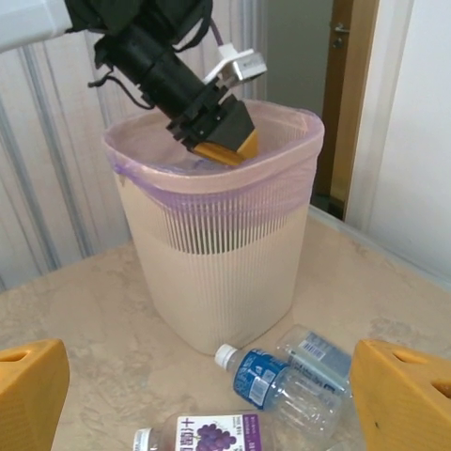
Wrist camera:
Operator: To separate the blue-label bottle located at (x=270, y=375) from the gripper, is it good advice to move the blue-label bottle located at (x=270, y=375) toward the camera image's right?
Robot: yes
Operator: Seen from the camera, would moving leftward make the gripper's sideways miss of the blue-label bottle located at (x=270, y=375) worse?
Robot: yes
